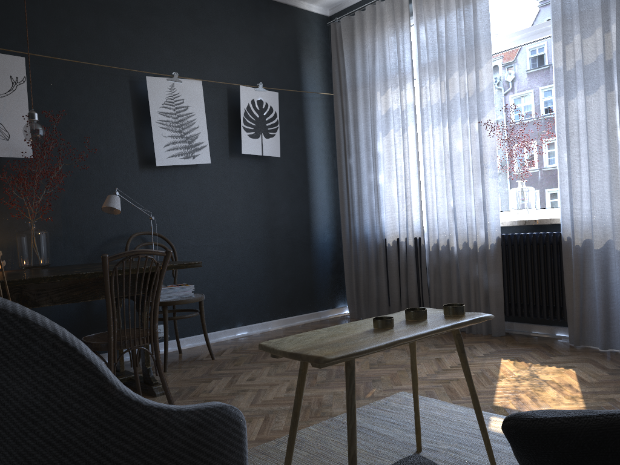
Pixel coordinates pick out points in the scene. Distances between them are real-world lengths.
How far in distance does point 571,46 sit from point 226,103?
2.60 m

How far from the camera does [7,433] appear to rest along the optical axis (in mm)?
802

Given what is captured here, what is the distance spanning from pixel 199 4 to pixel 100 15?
0.85 metres

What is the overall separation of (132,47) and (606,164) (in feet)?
11.0

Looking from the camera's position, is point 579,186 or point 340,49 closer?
point 579,186

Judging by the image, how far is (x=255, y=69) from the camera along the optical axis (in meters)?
4.70

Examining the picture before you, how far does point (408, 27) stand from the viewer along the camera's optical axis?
439 centimetres

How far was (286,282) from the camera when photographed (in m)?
4.86

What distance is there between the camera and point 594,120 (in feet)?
10.8

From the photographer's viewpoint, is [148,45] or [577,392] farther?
[148,45]

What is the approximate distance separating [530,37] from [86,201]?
3.42m

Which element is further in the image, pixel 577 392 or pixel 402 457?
pixel 577 392

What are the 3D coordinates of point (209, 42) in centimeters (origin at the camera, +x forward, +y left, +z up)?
(440, 83, 163)

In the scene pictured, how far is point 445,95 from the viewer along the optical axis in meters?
4.12

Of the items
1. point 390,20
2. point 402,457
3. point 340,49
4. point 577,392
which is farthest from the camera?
point 340,49

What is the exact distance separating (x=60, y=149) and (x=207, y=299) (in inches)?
63.2

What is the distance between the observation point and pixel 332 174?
5271 mm

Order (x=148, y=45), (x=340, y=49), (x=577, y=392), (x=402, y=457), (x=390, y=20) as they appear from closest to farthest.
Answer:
(x=402, y=457) < (x=577, y=392) < (x=148, y=45) < (x=390, y=20) < (x=340, y=49)

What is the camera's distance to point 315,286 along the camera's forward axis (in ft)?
16.7

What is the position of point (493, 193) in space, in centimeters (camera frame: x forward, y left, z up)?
(388, -133, 34)

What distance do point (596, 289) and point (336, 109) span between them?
2.74 metres

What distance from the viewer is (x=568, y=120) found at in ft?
11.2

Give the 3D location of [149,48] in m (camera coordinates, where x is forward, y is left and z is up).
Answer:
(4.06, 1.21, 1.46)
